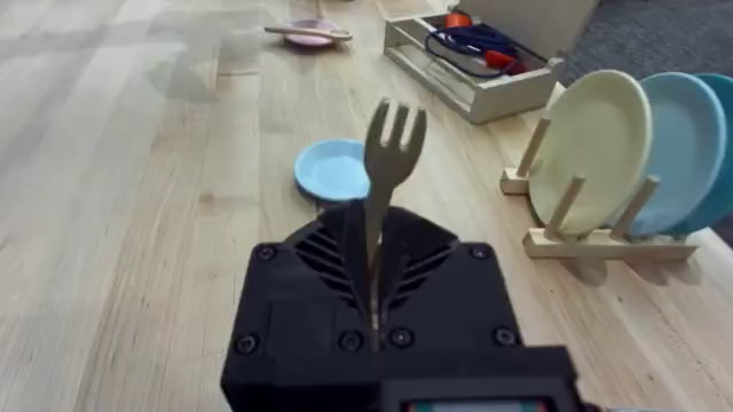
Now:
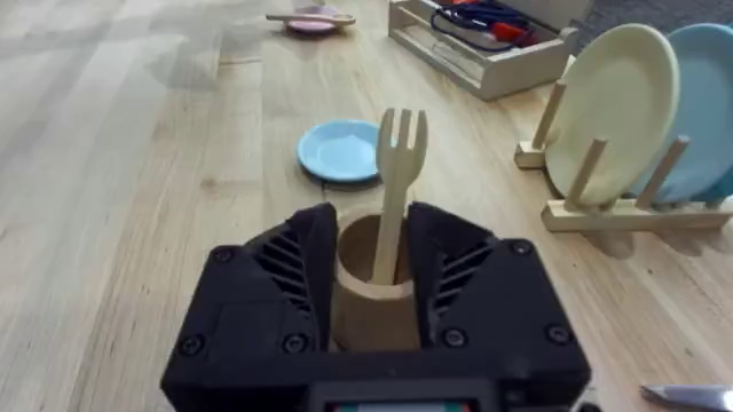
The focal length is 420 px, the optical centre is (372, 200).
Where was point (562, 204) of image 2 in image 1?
[543, 232]
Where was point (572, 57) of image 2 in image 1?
[558, 86]
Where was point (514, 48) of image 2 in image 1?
[504, 75]
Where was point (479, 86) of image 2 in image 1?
[469, 110]
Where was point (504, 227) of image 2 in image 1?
hidden
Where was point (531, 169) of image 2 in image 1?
[516, 196]
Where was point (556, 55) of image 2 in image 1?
[543, 83]
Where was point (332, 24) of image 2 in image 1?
[329, 39]
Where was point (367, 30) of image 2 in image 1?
[363, 47]
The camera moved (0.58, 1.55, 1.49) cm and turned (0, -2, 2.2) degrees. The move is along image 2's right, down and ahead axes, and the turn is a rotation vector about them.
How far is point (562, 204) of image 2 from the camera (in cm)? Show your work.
Same point in image 1: (543, 232)
Lens distortion: small
With the camera's turn undone = (543, 232) rotated by (0, 2, -2.2) degrees = (561, 226)
Parallax in y = 226 - 204 = 22 px
Pixels from centre = 226 - 200 = 26 px
Depth = (focal length * move down - pixels from centre * move ahead) / parallax = (420 * 1.55 - 26 * 1.49) / 22 = (651 - 38.74) / 22 = 612.26 / 22 = 27.8 cm
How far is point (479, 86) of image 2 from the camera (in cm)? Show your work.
Same point in image 1: (469, 110)
Lens distortion: small
With the camera's turn undone = (469, 110) rotated by (0, 2, -2.2) degrees = (481, 105)
Parallax in y = 105 - 86 = 19 px
Pixels from centre = 105 - 200 = -95 px
Depth = (focal length * move down - pixels from centre * move ahead) / parallax = (420 * 1.55 - (-95) * 1.49) / 19 = (651 - (-141.55)) / 19 = 792.55 / 19 = 41.7 cm
